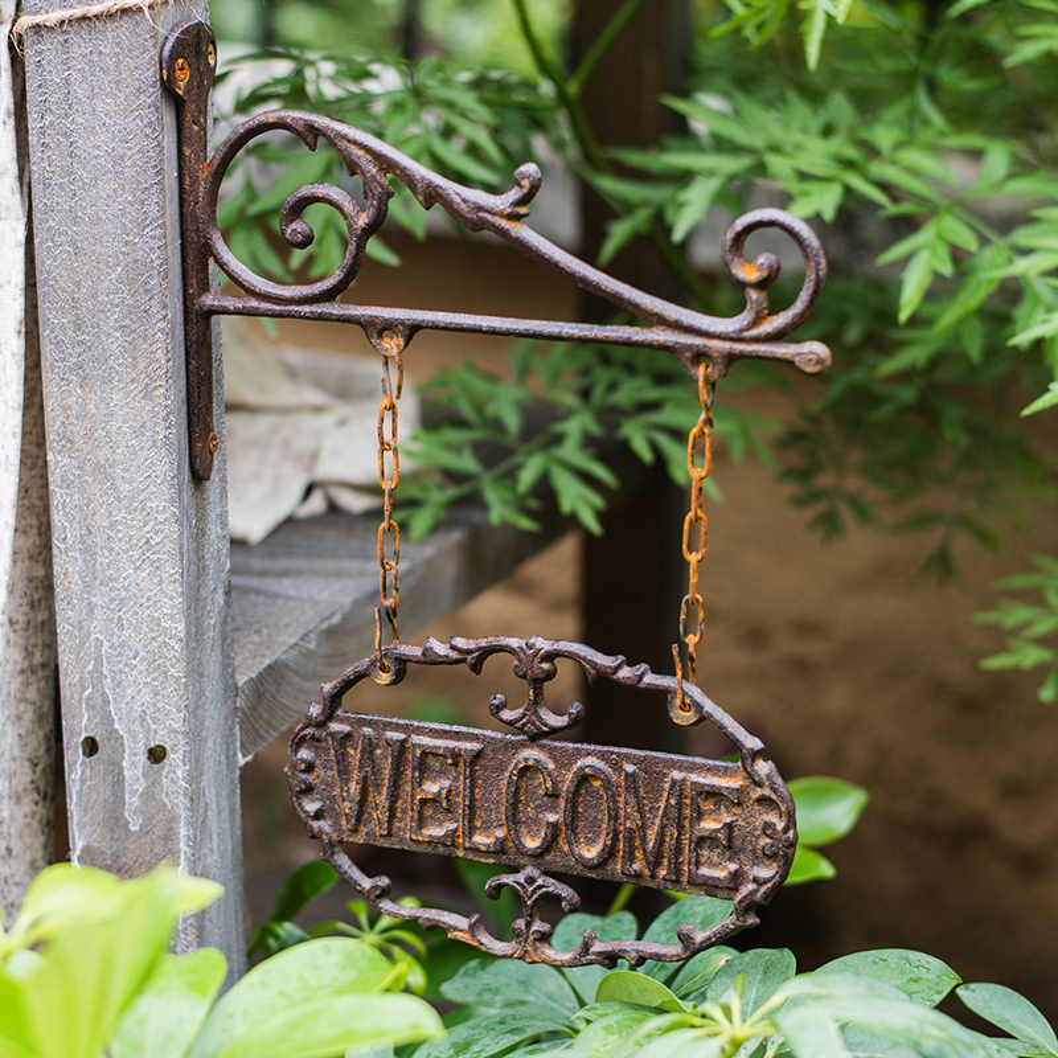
Prompt: I wonder if pixel (x=315, y=589) is further away from the camera than the rusty metal sign at (x=452, y=762). True or false?
Response: true

Prompt: Is distance camera to the welcome sign at (x=541, y=799) smaller than 30 centimeters? True or false?
Response: false

Prompt: Which of these two is further from the camera: the decorative scroll detail at (x=474, y=217), pixel (x=275, y=482)?
Response: pixel (x=275, y=482)

Prompt: Please tell me the depth of pixel (x=281, y=513) as seen from the camera. Report lengths in centimeters.
Response: approx. 101.0 centimeters

Prompt: If I'm looking through this camera, how far away is pixel (x=148, y=171) (centimeters)?
Response: approx. 68.8 centimeters

Prompt: Give me the direct distance from the welcome sign at (x=541, y=799) to the rusty metal sign at (x=452, y=762). Report lengths in centimeters.
Response: approx. 4.1 centimeters

Prompt: Next, the distance between pixel (x=148, y=171) and pixel (x=281, y=513). Report lengths in centimeters.
Response: approx. 34.9 centimeters

